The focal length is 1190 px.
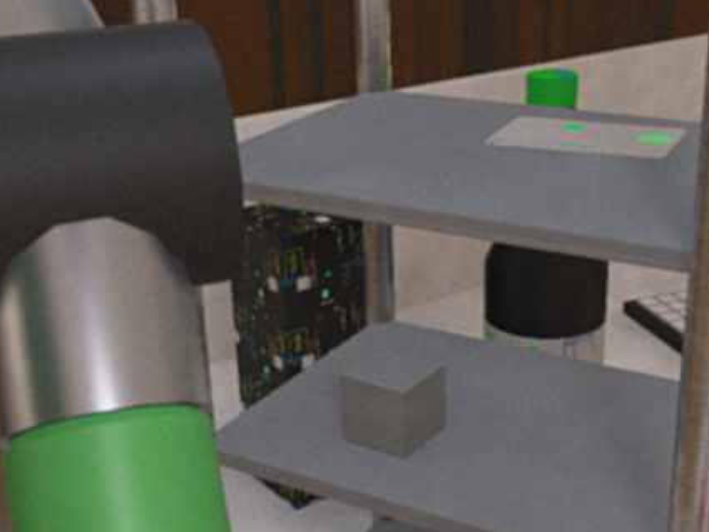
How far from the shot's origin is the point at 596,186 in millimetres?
506

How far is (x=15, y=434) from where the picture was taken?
0.287 m

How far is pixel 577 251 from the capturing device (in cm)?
45.4

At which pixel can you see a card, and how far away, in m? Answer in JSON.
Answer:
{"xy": [589, 138], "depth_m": 0.575}

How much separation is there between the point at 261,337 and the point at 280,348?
2.3 centimetres

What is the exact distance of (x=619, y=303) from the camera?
1.143 m

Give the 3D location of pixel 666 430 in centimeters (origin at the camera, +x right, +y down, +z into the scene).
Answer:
(15.7, 8.3, 59.8)

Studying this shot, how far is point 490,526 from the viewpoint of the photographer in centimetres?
52.3

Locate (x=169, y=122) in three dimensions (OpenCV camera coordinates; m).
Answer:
(-0.045, -0.035, 0.295)

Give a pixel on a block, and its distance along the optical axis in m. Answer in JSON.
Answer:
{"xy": [393, 402], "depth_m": 0.572}

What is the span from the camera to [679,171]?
0.522m

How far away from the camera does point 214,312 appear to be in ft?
3.394

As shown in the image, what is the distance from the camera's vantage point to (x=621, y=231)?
17.78 inches
